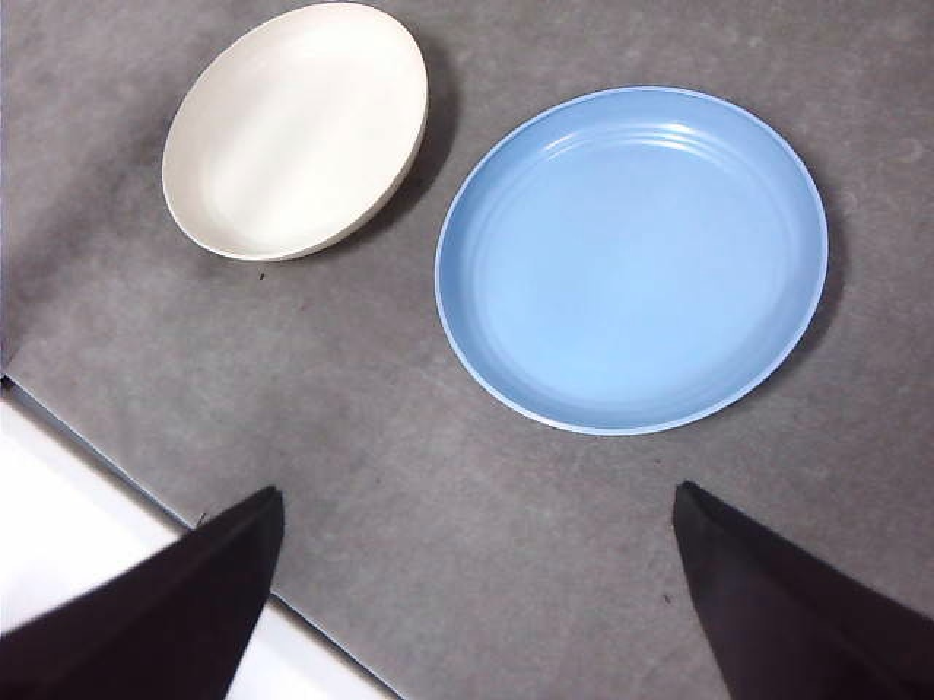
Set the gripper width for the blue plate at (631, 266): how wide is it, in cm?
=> 19.7 cm
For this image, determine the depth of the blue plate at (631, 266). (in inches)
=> 14.2 in
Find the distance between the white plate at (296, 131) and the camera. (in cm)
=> 46.4 cm
